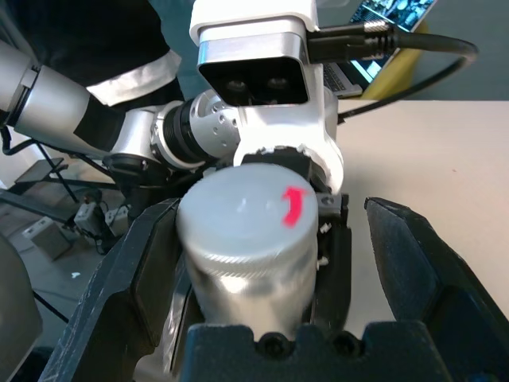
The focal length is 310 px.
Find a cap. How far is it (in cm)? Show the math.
Pixel: (238, 215)
Opposite edges: (177, 219), (317, 219)
Size in the image = 317 - 177 = 140 px
Real size ≈ 5.1 cm
Depth = focal length · real size / size in the image = 310 · 5.1 / 140 = 11.3 cm
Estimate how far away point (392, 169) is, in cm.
45.0
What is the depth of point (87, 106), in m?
0.30
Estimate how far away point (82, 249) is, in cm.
158.5
